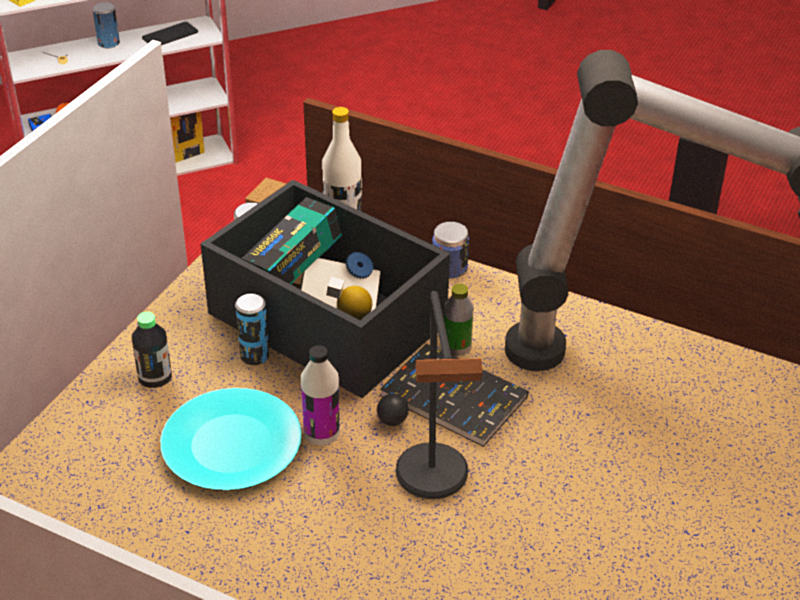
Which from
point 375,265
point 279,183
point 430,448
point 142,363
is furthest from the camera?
point 279,183

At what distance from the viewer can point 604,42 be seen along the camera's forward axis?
496.3 cm

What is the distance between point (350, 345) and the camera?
2.36 m

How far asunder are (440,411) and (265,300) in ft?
1.24

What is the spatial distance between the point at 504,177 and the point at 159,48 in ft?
2.51

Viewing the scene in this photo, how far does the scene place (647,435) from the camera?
2356 millimetres

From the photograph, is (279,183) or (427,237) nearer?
(279,183)

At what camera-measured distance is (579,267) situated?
2875 mm

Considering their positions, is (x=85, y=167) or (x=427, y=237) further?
(x=427, y=237)

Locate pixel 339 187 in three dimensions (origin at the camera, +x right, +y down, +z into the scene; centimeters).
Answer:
(-11.9, -22.2, 266.0)

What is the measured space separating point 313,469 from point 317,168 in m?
0.97

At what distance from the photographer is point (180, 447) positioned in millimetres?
2312

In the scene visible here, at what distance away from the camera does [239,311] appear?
240.4cm

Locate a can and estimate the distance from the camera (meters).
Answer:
(252,329), 2.423 meters

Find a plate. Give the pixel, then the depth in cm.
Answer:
(230, 438), 233.8 cm

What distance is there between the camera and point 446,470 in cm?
226.6

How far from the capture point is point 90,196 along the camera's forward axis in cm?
272.9

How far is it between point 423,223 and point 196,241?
4.002ft

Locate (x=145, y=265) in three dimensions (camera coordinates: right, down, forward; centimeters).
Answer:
(-56.6, -7.7, 300.0)
